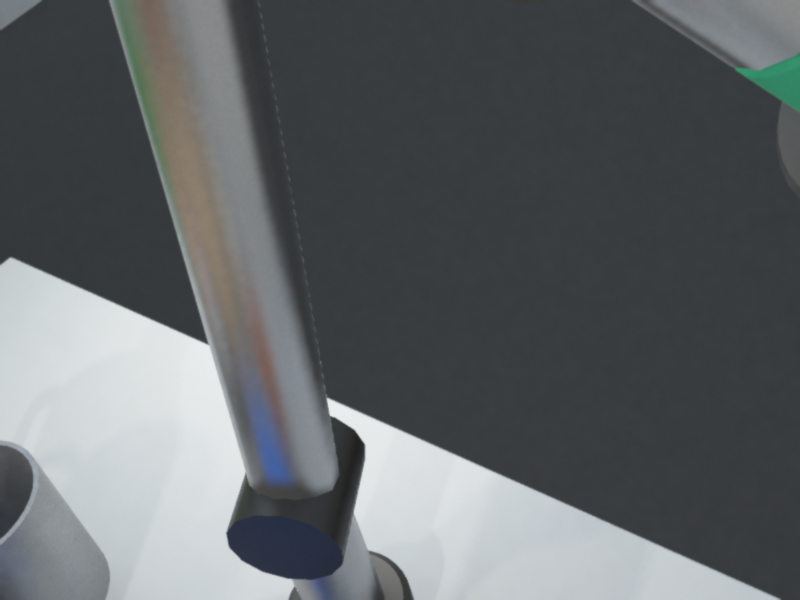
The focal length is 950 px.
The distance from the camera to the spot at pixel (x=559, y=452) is 1.5 m.
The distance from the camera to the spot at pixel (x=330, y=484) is 0.4 m.
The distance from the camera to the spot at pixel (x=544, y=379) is 1.6 m.
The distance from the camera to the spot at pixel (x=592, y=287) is 1.7 m.
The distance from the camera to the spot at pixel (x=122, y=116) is 2.5 m.
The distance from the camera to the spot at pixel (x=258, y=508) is 0.4 m.
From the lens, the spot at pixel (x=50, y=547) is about 0.5 m away.
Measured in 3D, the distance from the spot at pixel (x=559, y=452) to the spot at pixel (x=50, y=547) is 1.1 m.
